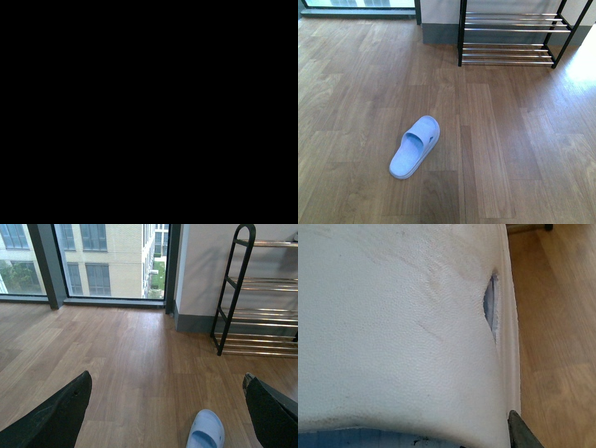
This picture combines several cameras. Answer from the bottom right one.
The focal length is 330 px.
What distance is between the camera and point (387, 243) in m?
0.09

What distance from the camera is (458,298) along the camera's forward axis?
8.3cm

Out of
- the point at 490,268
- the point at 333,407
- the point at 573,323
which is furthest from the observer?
the point at 573,323

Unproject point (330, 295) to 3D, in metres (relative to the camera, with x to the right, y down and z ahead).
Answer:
(-0.028, -0.010, 0.082)

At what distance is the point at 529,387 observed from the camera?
1.891 ft

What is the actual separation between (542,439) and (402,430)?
1.647ft

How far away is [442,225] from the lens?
0.305 feet

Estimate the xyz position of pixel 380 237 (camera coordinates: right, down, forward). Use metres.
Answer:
(-0.017, -0.026, 0.089)

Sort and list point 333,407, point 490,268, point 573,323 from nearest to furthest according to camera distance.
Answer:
point 333,407
point 490,268
point 573,323

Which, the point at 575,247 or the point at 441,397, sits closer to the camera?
the point at 441,397

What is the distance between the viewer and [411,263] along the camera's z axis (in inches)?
3.30

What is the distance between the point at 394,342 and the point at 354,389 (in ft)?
0.04

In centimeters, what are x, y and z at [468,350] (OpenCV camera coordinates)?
(0.5, 0.3, 7.7)

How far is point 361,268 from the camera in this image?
8.4 cm

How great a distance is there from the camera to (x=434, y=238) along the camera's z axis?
0.09 m

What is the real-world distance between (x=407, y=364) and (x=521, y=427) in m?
0.03

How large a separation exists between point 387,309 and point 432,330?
12mm

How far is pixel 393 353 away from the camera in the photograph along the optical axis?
7.1 centimetres

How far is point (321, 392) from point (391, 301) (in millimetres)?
25

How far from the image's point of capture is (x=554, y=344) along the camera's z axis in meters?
0.62

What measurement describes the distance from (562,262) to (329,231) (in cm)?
74.1

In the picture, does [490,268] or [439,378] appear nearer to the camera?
[439,378]

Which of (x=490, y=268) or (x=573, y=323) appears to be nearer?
(x=490, y=268)
